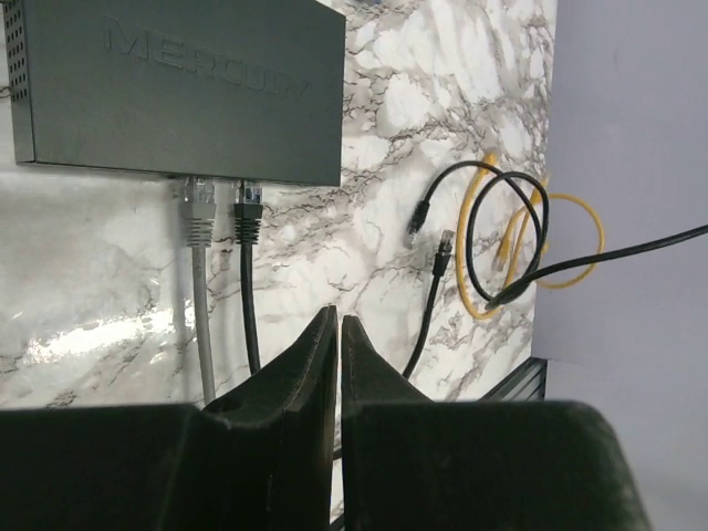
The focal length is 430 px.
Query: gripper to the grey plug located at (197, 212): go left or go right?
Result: That's left.
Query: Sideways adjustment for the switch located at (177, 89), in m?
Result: 0.069 m left or so.
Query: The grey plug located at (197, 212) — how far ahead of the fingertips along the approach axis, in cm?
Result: The grey plug located at (197, 212) is 7.1 cm ahead.
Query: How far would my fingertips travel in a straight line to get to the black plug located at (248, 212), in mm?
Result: That's about 106 mm.
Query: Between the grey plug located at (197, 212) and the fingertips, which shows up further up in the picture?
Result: The grey plug located at (197, 212) is further up in the picture.
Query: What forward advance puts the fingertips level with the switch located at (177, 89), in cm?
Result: Roughly 9.4 cm ahead of the tips.
